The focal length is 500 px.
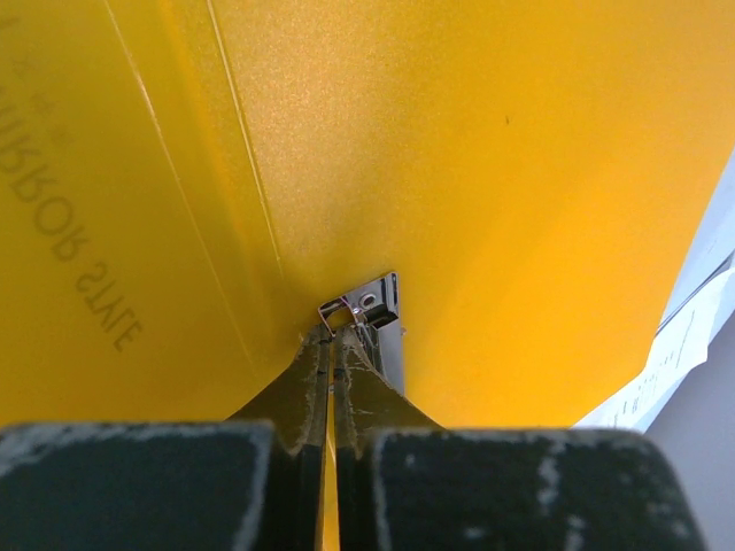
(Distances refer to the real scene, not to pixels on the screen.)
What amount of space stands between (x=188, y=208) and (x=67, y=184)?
2.3cm

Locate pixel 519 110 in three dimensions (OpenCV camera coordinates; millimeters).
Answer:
(46, -50, 153)

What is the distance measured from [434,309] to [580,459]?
146 mm

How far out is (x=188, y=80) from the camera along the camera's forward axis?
0.088 meters

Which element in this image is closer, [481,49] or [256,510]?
[256,510]

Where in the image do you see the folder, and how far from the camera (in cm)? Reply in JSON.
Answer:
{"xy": [536, 172], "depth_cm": 17.7}

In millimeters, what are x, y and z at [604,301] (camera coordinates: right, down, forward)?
(135, 15, 290)

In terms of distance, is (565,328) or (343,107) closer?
(343,107)

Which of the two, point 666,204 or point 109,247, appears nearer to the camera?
point 109,247

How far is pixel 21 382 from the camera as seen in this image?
93 millimetres

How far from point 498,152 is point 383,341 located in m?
0.070

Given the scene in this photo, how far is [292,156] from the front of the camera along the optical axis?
111 millimetres

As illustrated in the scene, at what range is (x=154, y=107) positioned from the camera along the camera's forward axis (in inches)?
3.40

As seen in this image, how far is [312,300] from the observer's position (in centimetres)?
13.8

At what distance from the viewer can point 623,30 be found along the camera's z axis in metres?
0.167

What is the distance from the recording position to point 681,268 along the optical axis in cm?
36.5

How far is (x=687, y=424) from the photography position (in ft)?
2.157

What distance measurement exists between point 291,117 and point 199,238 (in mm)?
33
